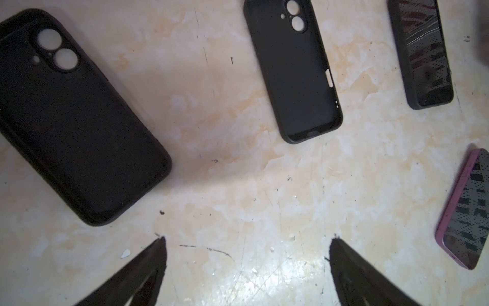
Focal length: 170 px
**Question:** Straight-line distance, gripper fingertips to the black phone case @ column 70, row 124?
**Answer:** 16.1 centimetres

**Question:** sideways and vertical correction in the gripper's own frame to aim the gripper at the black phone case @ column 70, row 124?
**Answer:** left: 13.8 centimetres / up: 4.5 centimetres

